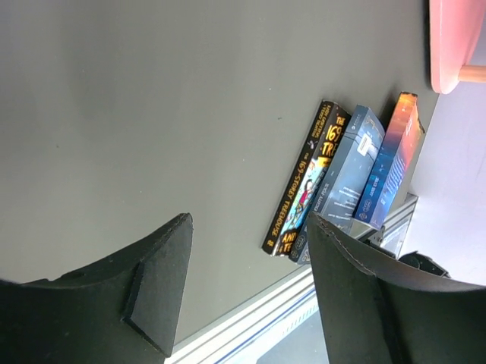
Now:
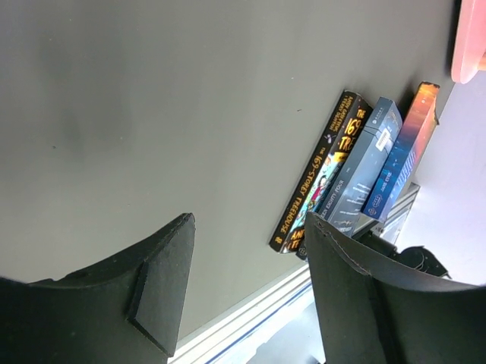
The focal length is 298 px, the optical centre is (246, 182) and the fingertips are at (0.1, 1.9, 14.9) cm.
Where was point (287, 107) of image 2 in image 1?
[270, 115]
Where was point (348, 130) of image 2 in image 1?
[329, 136]
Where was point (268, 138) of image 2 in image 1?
[252, 143]
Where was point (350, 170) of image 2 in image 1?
[334, 173]
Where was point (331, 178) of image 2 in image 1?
[317, 182]
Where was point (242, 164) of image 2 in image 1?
[229, 167]
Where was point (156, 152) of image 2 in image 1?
[147, 155]
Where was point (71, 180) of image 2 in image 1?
[70, 179]
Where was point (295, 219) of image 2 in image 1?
[284, 222]
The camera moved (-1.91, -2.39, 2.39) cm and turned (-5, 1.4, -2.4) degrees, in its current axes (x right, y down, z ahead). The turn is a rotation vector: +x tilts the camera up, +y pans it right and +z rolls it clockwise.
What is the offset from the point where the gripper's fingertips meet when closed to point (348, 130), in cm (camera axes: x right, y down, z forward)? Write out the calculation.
Match in image 1: (329, 136)
Lens distortion: small
Corrected for the turn = (329, 136) rotated by (5, -1.4, 2.4) degrees = (325, 113)
Shift in x = 325 - 348 = -23 px
Pixels from centre = 325 - 246 = 79 px
Depth = (focal length * move right - pixels from centre * move ahead) / shift = (298 * (-1.91) - 79 * 2.39) / (-23) = (-569.18 - 188.81) / (-23) = -757.99 / (-23) = 33.0 cm
Right of the camera = (x - centre x) * depth / focal length = (348 - 246) * 33.0 / 298 = 11.3 cm
Down from the camera = (y - centre y) * depth / focal length = (130 - 182) * 33.0 / 298 = -5.8 cm
From the fingertips = (right, down, depth) - fingertips = (11.3, -5.8, 33.0) - (0.1, 1.9, 14.9) = (11.2, -7.7, 18.1) cm
If I closed now, would that point be between the fingertips? no
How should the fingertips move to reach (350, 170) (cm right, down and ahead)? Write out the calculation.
Match in image 1: (334, 173)
Lens distortion: small
Corrected for the turn = (334, 173) rotated by (5, -1.4, 2.4) degrees = (327, 151)
Shift in x = 327 - 350 = -23 px
Pixels from centre = 327 - 246 = 81 px
Depth = (focal length * move right - pixels from centre * move ahead) / shift = (298 * (-1.91) - 81 * 2.39) / (-23) = (-569.18 - 193.59) / (-23) = -762.77 / (-23) = 33.2 cm
Right of the camera = (x - centre x) * depth / focal length = (350 - 246) * 33.2 / 298 = 11.6 cm
Down from the camera = (y - centre y) * depth / focal length = (170 - 182) * 33.2 / 298 = -1.3 cm
From the fingertips = (right, down, depth) - fingertips = (11.6, -1.3, 33.2) - (0.1, 1.9, 14.9) = (11.5, -3.2, 18.3) cm
If I closed now, would that point be between the fingertips? no
